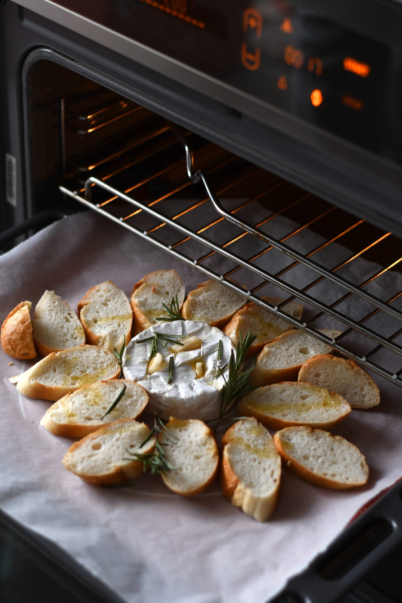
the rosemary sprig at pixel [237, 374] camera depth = 104.4 cm
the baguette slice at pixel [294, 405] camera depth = 105.2 cm
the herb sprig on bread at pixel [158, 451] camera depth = 98.7 cm
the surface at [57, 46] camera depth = 105.3 cm
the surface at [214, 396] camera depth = 102.3 cm
